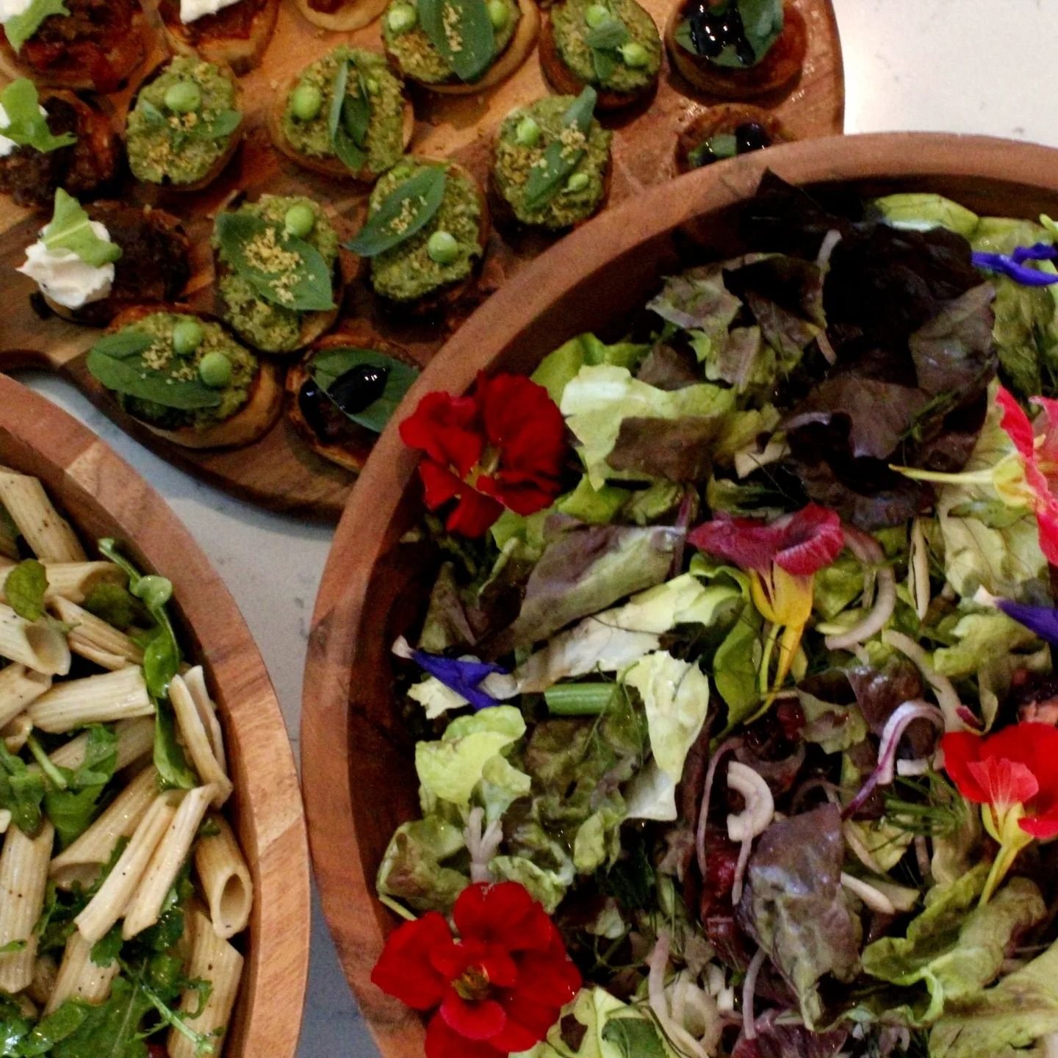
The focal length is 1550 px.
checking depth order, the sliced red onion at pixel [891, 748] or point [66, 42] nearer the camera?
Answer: the sliced red onion at pixel [891, 748]
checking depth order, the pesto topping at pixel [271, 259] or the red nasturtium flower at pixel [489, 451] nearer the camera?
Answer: the red nasturtium flower
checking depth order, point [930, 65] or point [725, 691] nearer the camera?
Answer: point [725, 691]
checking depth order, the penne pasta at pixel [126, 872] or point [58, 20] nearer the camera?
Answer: the penne pasta at pixel [126, 872]
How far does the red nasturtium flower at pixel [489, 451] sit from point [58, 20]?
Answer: about 23.5cm
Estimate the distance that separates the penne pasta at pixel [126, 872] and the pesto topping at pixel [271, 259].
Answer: about 20.6cm
